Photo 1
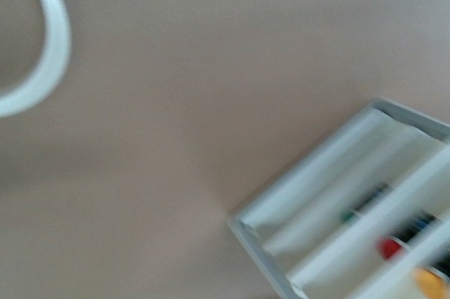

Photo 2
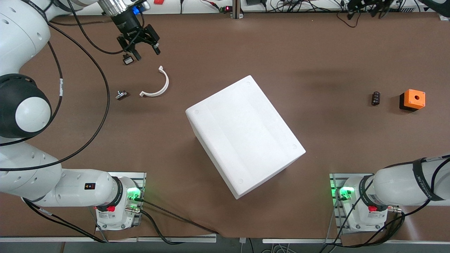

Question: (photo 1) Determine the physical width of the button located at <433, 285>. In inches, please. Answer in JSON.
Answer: {"value_in": 1.0}

